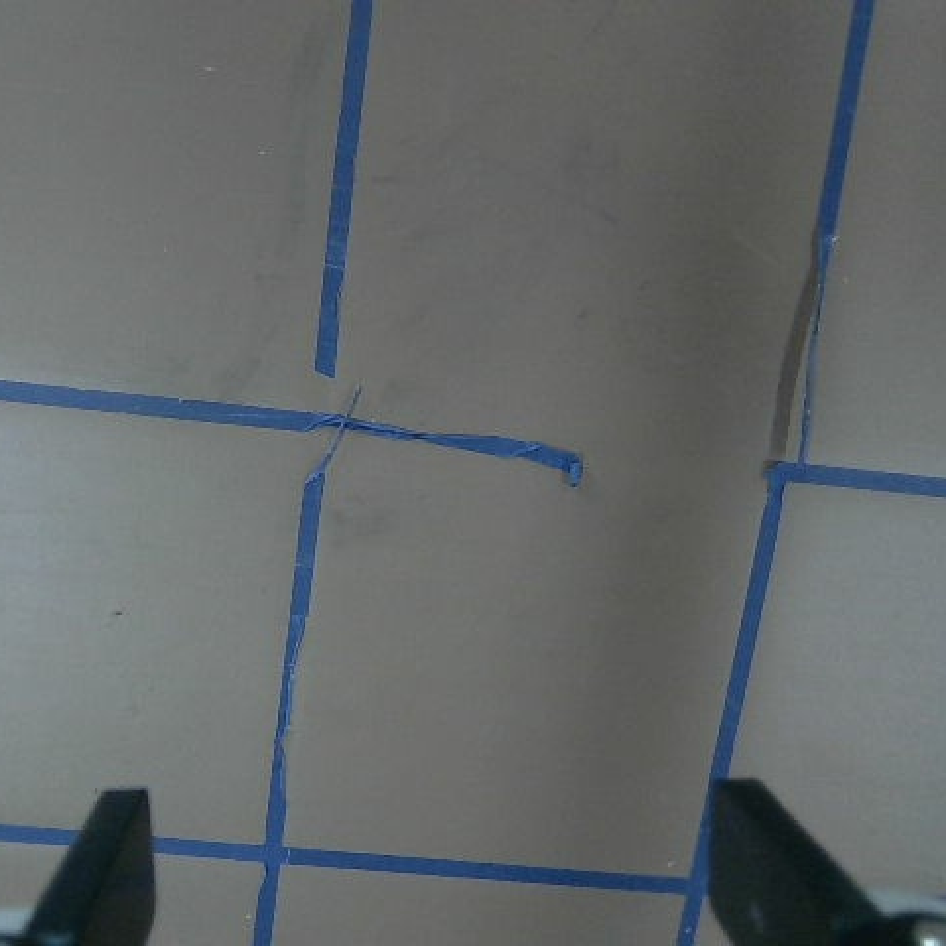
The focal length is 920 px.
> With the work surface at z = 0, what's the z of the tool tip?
30.9 centimeters
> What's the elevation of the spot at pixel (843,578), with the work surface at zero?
0.0 centimeters
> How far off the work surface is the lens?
45.6 centimeters
